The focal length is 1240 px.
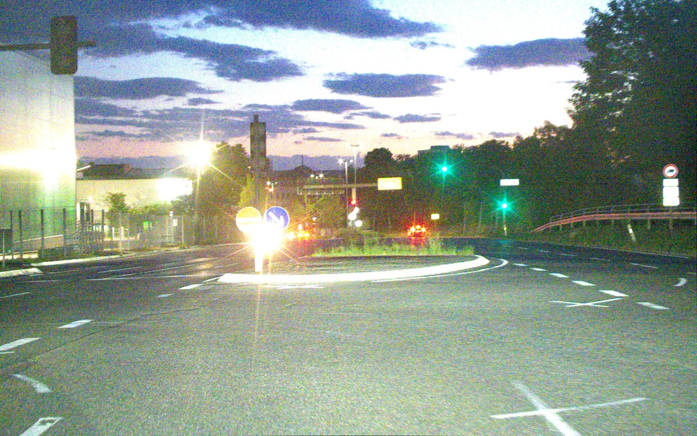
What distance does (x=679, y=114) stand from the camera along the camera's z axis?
2515 inches

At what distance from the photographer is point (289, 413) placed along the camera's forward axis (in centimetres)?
959

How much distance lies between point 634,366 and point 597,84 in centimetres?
6120

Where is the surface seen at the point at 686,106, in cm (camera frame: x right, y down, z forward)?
(1705, -532, 6236)

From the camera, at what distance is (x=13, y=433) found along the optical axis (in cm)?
871

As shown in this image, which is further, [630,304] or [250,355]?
[630,304]

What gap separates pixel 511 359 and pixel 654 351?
1.76 m

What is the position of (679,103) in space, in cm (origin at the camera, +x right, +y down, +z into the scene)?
(1724, -568, 6425)

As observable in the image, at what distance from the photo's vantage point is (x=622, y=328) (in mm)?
16550

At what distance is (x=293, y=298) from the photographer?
2230cm

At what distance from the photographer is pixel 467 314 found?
61.8 ft

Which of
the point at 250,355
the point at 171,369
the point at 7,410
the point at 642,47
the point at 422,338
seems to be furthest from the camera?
the point at 642,47

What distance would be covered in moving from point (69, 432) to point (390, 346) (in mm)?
6208

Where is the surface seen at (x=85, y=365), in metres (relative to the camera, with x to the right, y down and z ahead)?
(-2.66, 1.54, 12.69)

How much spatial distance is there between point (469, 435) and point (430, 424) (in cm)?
50

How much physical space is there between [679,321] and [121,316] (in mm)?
8257

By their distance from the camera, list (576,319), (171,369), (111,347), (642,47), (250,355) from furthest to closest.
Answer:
(642,47)
(576,319)
(111,347)
(250,355)
(171,369)

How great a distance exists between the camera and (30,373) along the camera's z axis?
39.8 ft

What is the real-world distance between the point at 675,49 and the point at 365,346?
52815 millimetres

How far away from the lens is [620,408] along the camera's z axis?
9.89 m

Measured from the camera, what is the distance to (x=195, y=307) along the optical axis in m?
20.5

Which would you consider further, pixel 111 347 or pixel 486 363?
pixel 111 347

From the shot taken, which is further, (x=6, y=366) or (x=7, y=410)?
(x=6, y=366)
